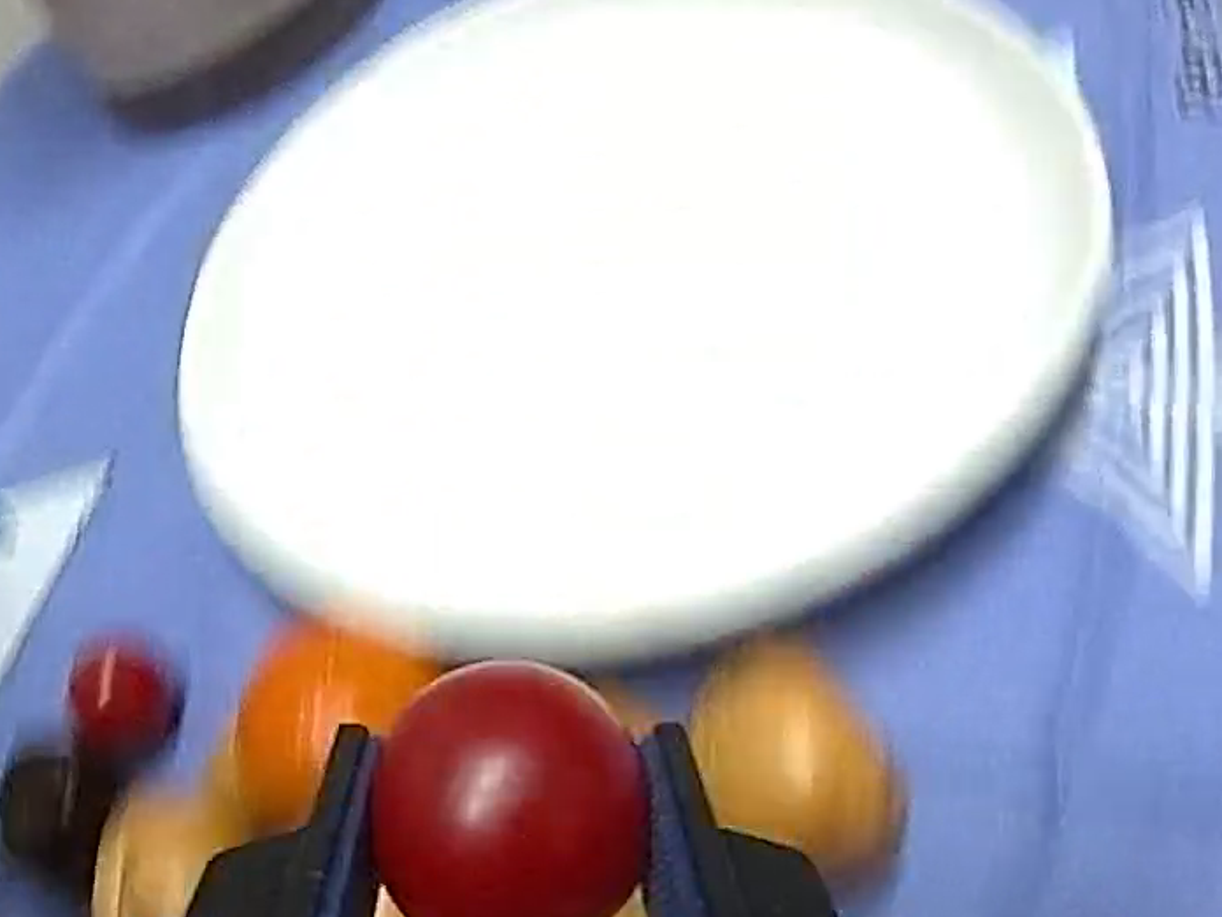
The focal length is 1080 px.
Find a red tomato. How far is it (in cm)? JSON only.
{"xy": [506, 807], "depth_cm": 10.2}
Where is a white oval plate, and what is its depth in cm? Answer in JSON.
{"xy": [662, 290], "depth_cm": 29.5}
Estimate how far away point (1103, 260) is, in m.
0.21
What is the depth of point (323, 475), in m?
0.29
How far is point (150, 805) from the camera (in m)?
0.23
